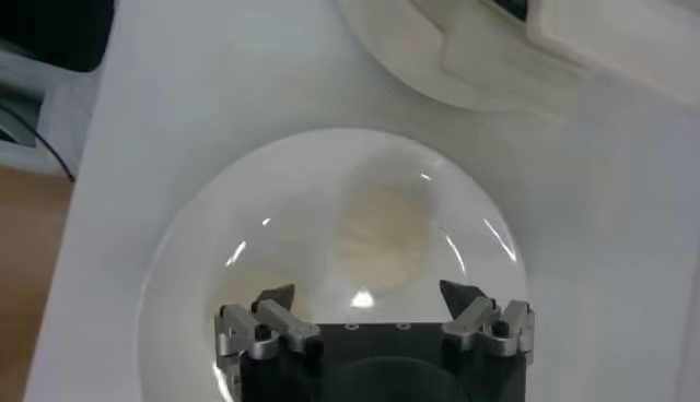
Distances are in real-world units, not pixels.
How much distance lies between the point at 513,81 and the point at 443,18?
0.06 m

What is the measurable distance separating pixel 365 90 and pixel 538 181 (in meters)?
0.18

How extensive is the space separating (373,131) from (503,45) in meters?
0.12

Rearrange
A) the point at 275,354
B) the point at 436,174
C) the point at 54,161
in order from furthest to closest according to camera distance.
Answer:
1. the point at 54,161
2. the point at 436,174
3. the point at 275,354

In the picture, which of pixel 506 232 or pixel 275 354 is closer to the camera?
pixel 275 354

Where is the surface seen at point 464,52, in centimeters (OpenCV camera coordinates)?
(5.4, -7.5, 17.4)

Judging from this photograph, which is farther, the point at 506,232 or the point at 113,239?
the point at 506,232

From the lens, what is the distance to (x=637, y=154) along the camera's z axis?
1.171 feet

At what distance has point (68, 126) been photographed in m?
0.72

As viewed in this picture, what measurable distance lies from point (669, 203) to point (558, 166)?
0.450ft

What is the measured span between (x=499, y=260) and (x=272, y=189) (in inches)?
7.74

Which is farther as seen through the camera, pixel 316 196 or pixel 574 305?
pixel 574 305

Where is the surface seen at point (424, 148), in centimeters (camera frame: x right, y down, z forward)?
(5.7, -4.7, 28.7)

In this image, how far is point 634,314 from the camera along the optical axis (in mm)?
358

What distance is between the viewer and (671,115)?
0.36 meters

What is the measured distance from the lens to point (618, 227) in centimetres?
35.3

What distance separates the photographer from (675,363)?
36.8cm

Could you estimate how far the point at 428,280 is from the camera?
1.012 ft

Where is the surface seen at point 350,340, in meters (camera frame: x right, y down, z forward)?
(-0.001, 0.057, 0.154)

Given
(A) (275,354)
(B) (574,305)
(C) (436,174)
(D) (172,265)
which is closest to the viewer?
(A) (275,354)

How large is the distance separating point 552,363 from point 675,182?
225 millimetres

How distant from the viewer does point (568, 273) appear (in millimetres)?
342

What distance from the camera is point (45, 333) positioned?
25.9 centimetres
